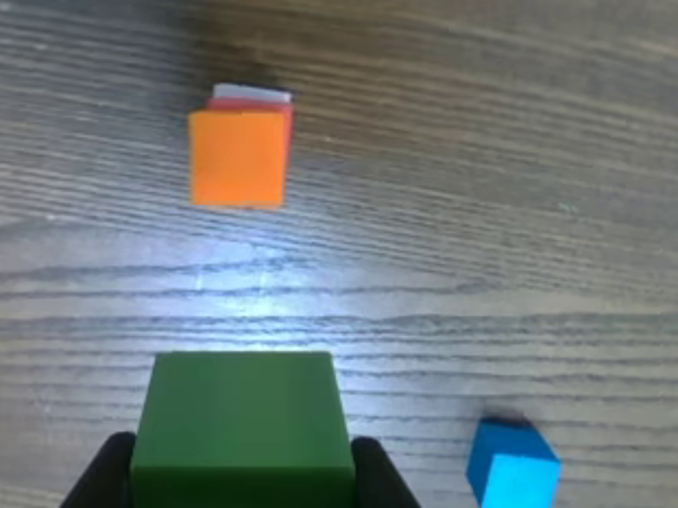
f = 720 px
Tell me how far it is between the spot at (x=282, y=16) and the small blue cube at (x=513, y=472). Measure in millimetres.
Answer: 191 mm
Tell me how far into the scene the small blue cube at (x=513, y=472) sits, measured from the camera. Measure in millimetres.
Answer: 280 mm
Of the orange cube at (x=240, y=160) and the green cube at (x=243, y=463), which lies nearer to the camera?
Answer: the green cube
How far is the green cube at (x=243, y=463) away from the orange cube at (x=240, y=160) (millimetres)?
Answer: 146 mm
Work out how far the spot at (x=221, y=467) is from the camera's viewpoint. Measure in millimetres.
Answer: 85 mm
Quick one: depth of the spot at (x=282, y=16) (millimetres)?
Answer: 260 mm
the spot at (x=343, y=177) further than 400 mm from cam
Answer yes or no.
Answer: no
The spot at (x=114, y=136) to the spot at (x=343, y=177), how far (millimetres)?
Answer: 89 mm
